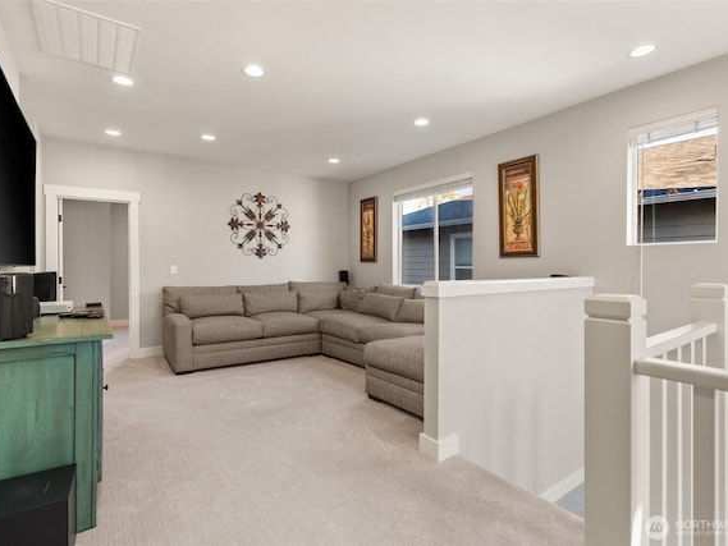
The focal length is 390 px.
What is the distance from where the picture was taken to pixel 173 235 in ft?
16.3

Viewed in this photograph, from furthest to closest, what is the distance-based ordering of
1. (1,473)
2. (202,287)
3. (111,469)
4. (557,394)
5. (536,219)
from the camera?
(202,287) → (536,219) → (557,394) → (111,469) → (1,473)

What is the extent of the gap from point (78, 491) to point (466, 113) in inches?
150

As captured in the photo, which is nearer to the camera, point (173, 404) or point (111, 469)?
point (111, 469)

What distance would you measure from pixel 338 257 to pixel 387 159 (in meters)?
1.94

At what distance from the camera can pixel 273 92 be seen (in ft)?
10.4

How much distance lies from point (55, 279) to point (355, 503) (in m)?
3.45

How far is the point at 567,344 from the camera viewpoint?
123 inches

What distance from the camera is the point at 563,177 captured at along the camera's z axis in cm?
360

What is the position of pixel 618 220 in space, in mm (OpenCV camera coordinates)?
(2052, -424, 3232)

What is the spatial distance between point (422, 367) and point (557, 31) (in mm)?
2310

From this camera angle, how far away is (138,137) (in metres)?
4.22

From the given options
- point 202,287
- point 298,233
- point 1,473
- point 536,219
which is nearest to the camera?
point 1,473

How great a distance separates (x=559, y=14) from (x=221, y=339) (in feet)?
13.1

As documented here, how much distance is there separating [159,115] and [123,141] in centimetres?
108

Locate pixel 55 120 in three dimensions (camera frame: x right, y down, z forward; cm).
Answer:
(-298, -147, 371)

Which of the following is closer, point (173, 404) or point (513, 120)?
point (173, 404)

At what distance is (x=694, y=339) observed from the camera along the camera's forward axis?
52.9 inches

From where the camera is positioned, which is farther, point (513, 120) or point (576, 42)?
point (513, 120)

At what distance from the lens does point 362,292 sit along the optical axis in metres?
5.60

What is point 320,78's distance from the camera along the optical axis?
2.96 m

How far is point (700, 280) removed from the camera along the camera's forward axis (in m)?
2.80

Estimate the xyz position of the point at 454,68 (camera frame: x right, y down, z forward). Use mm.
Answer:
(647, -1466, 2832)
